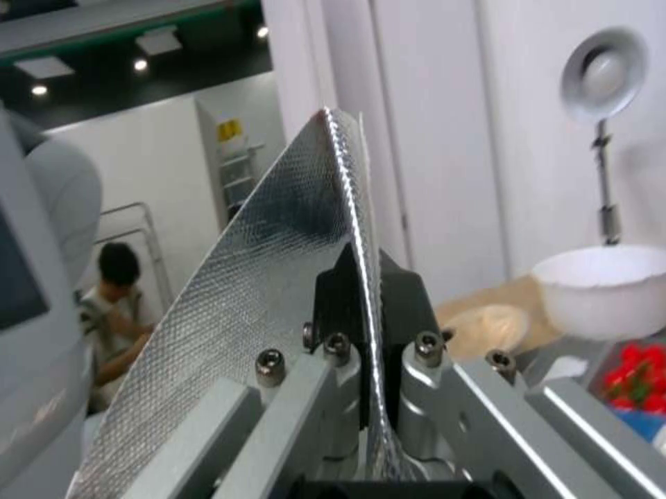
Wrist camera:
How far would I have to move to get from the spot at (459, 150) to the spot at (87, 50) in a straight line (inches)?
That's roughly 189.3 in.
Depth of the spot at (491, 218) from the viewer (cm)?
Its depth is about 127.9 cm.
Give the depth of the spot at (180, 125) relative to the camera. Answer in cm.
Approximately 293.2 cm.
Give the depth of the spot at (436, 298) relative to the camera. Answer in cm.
The camera is 130.4 cm from the spot at (436, 298).
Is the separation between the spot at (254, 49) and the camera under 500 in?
Yes.
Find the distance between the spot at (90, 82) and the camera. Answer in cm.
Somewhere near 453.7 cm.
